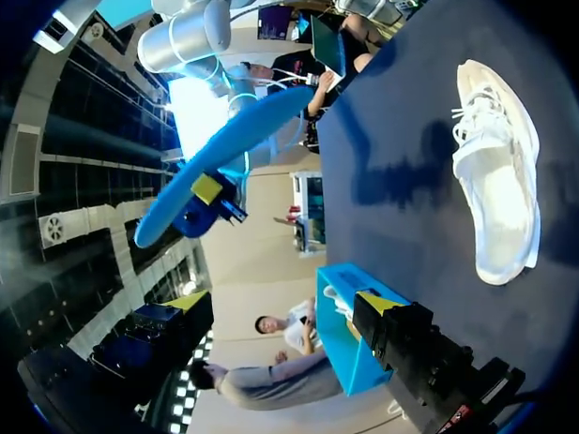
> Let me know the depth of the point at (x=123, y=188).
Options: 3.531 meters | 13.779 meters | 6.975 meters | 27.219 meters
3.531 meters
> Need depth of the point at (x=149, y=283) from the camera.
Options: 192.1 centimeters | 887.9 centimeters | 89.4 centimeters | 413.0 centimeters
413.0 centimeters
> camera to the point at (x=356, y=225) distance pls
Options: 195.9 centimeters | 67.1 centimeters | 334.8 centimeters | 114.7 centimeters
67.1 centimeters
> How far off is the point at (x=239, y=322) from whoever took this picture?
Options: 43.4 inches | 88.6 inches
88.6 inches
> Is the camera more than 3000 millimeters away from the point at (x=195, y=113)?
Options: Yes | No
No
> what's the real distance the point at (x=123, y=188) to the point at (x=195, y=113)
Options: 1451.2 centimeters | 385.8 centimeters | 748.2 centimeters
385.8 centimeters
